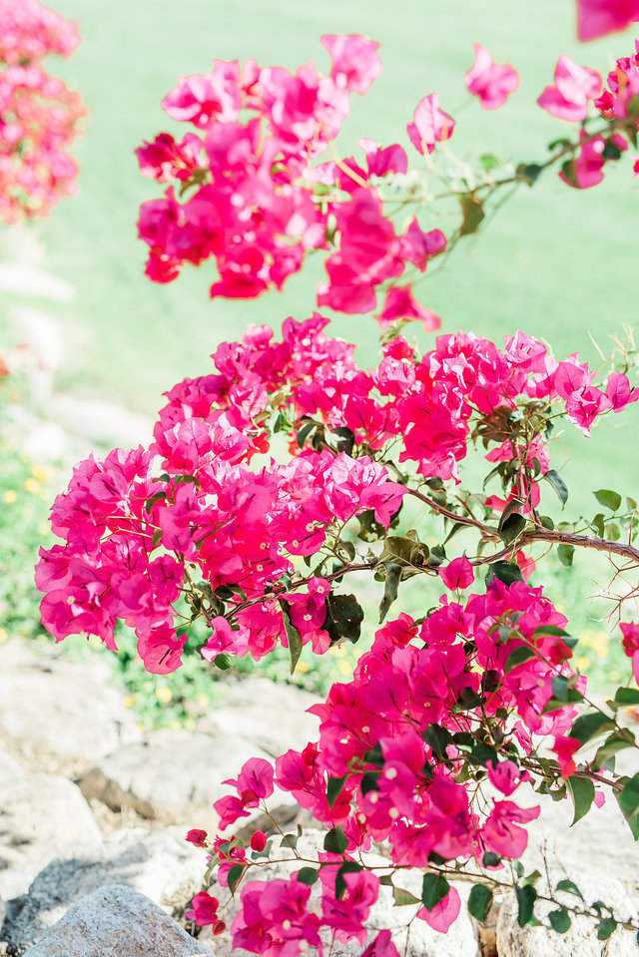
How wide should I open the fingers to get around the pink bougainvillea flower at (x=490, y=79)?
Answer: About 1.2 in.
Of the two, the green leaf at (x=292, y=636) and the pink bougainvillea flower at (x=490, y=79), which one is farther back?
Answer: The green leaf.
